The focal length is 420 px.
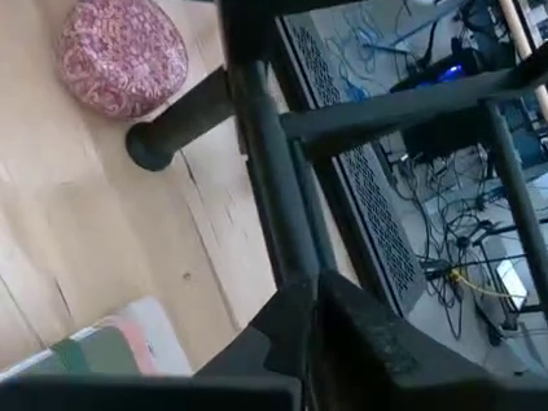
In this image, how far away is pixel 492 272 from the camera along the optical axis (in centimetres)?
247.7

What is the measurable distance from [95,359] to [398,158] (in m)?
2.189

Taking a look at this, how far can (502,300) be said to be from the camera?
2453mm

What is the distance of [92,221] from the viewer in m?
0.210

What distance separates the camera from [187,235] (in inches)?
9.78

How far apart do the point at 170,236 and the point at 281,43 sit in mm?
200

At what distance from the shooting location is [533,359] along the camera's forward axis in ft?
8.144

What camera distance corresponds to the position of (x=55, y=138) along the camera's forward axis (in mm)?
208

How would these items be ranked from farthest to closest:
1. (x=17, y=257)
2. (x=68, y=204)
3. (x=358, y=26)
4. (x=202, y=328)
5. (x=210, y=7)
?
1. (x=358, y=26)
2. (x=210, y=7)
3. (x=202, y=328)
4. (x=68, y=204)
5. (x=17, y=257)

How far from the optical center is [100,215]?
0.701 feet

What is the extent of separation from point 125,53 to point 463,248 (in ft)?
8.424

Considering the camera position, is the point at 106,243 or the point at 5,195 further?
the point at 106,243

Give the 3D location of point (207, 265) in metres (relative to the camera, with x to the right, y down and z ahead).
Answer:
(-0.040, 0.036, 0.253)

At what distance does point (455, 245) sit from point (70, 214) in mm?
2516

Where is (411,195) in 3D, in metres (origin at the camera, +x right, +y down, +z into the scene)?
(0.715, -0.053, 2.189)

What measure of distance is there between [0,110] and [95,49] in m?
0.052

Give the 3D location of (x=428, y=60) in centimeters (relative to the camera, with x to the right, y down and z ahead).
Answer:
(102.7, -96.6, 281.1)

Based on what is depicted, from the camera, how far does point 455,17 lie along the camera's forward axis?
247.8 centimetres

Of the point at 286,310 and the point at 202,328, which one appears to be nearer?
the point at 286,310

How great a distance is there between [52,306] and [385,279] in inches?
10.60

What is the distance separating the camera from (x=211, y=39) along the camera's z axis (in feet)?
1.038

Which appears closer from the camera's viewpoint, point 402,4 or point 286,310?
point 286,310

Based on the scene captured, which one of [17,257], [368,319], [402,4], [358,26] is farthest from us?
[402,4]
